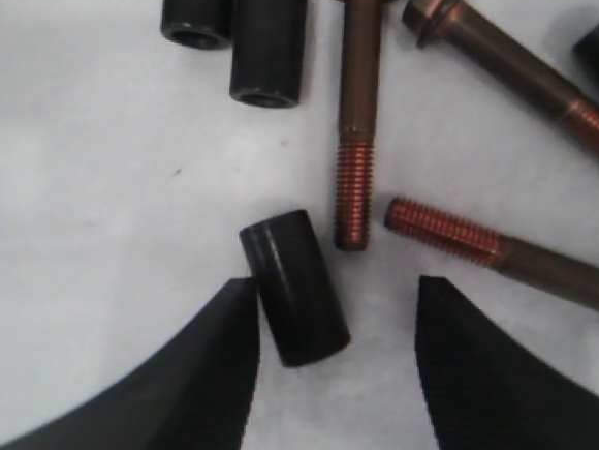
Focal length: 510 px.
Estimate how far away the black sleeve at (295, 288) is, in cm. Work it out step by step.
True size ≈ 3.4 cm
Opposite edges: (271, 218), (320, 360)
Apparent size = √((320 - 271)² + (360 - 218)²) = 150 px
Depth = focal length · true size / apparent size = 510 · 3.4 / 150 = 11.6 cm
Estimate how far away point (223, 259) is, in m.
0.14
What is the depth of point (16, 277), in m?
0.14
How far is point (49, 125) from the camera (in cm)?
14.6
